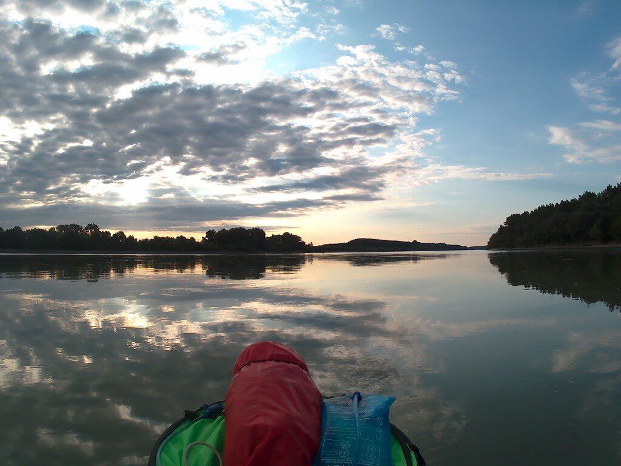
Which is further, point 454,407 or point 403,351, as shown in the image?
point 403,351

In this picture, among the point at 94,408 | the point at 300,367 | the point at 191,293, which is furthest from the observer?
the point at 191,293

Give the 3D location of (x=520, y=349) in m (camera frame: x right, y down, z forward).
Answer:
(3.29, 1.83, 6.14)

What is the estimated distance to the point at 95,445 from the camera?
3.51 metres

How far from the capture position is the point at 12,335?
288 inches

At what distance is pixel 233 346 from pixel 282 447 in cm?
427

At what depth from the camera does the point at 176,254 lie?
7419 centimetres

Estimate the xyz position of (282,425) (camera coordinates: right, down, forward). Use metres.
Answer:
(-0.18, 1.26, 2.56)

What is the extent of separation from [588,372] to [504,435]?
2.37m

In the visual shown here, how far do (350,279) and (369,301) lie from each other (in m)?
6.90

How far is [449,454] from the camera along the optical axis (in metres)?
3.28

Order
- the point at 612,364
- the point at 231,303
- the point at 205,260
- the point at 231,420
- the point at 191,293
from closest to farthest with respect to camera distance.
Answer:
1. the point at 231,420
2. the point at 612,364
3. the point at 231,303
4. the point at 191,293
5. the point at 205,260

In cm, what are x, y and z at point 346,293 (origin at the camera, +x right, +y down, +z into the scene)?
(120, 202, 1298)

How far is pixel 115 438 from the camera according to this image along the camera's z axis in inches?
142

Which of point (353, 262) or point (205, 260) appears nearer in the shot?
point (353, 262)

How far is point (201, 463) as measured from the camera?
8.77 feet

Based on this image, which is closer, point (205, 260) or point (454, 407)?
point (454, 407)

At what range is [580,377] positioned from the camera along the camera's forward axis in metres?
4.90

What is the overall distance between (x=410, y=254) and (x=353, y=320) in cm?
6053

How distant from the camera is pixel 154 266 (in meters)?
30.5

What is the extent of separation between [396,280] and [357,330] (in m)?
9.69

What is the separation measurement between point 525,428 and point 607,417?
942 mm

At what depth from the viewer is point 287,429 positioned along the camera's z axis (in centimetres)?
256
